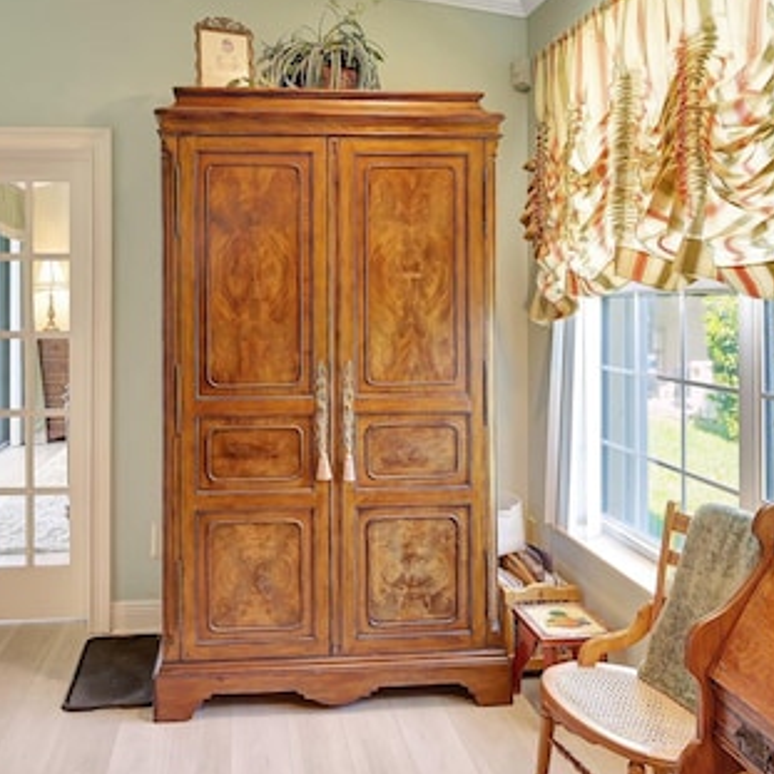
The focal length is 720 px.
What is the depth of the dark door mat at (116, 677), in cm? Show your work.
Endpoints: (62, 708), (159, 636)
Real size ≈ 43.9 cm
Size in pixels = √((159 - 62)² + (708 - 636)²) = 121 px
Depth = focal length × real size / size in pixels = 720 × 43.9 / 121 = 261.2 cm
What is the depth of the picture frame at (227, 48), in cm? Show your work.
Endpoints: (223, 16), (223, 87)
Real size ≈ 26.1 cm
Size in pixels = 87 - 16 = 71 px
Depth = focal length × real size / size in pixels = 720 × 26.1 / 71 = 264.7 cm
